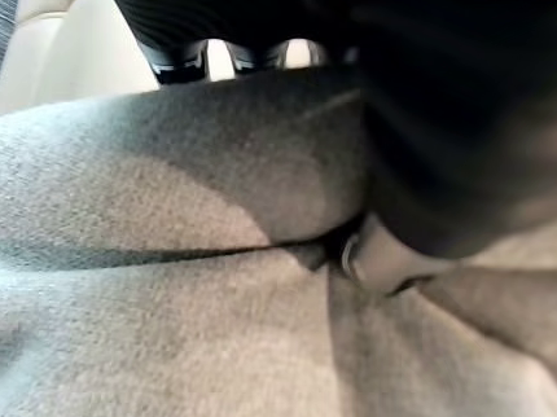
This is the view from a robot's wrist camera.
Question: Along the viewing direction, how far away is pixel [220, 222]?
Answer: 3 in

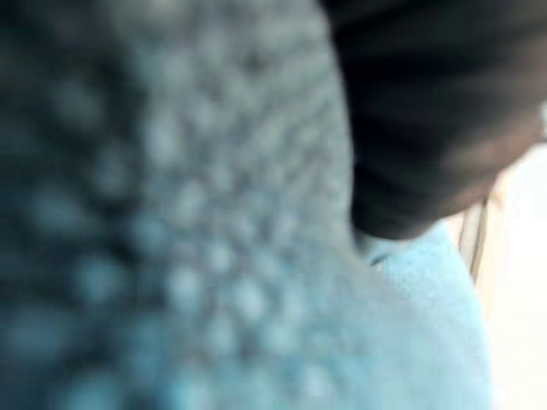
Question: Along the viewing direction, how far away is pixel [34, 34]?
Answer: 1 in

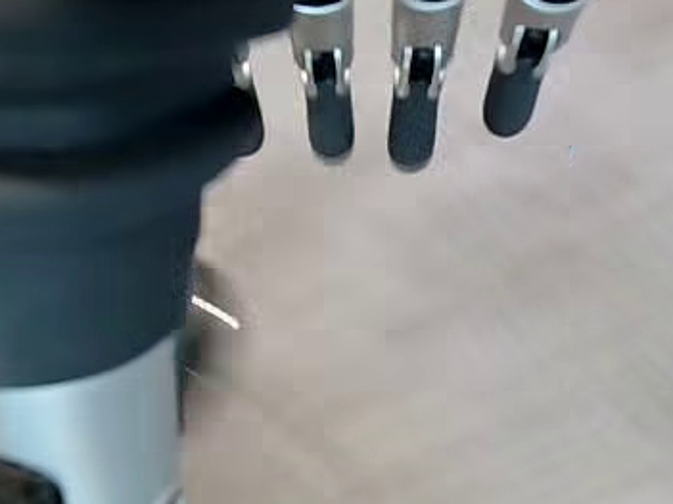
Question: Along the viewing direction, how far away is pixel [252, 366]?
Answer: 33 in

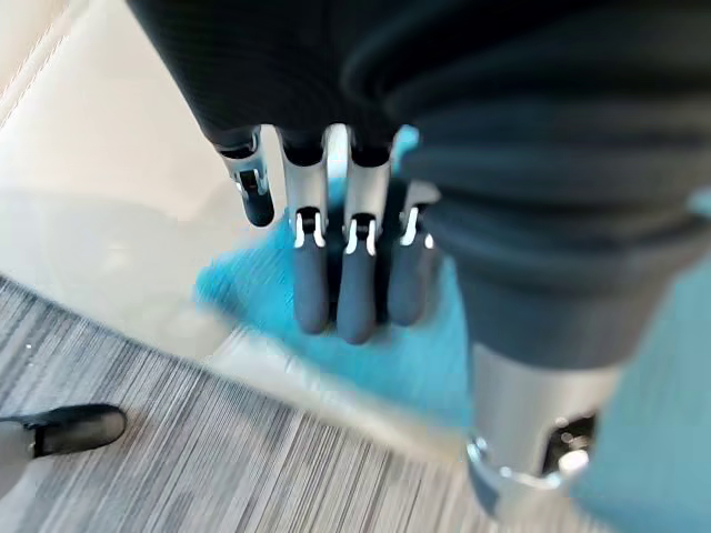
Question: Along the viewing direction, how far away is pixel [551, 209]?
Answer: 2 in

